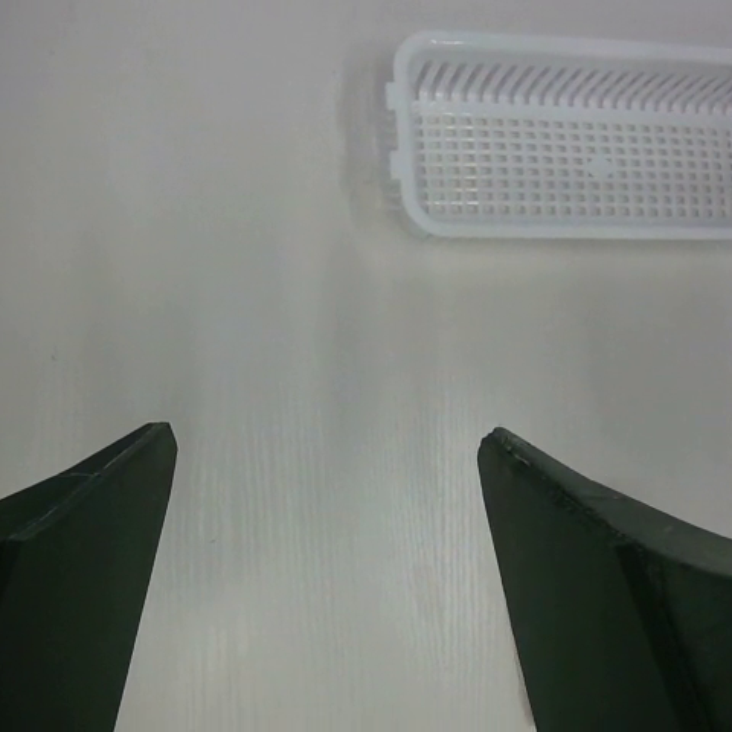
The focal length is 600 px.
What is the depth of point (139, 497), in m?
0.124
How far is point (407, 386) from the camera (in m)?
0.320
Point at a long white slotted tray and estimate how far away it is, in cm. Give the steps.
Pixel: (532, 138)
Opposite edges: (592, 237), (595, 42)
Apparent size = √((595 - 592)² + (237 - 42)²) = 195 px
Actual size ≈ 10.6 cm
Distance from the camera = focal length · actual size / apparent size = 600 · 10.6 / 195 = 32.6 cm
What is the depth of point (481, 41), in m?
0.300
